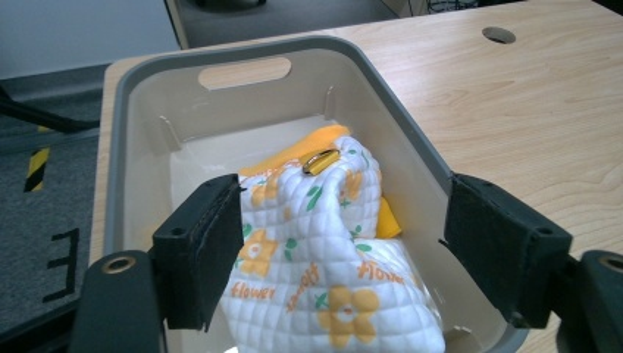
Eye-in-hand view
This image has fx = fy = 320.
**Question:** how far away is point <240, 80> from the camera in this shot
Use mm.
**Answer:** I'd say 310 millimetres.

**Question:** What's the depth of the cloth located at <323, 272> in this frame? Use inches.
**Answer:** Roughly 5.7 inches.

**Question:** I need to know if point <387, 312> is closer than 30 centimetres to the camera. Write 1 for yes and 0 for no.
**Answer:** 1

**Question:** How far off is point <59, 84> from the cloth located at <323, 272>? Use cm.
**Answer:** The distance is about 156.8 centimetres.

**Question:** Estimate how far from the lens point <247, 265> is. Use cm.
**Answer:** Roughly 19.1 centimetres.

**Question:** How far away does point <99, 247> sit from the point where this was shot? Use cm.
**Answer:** That's 24.6 centimetres.

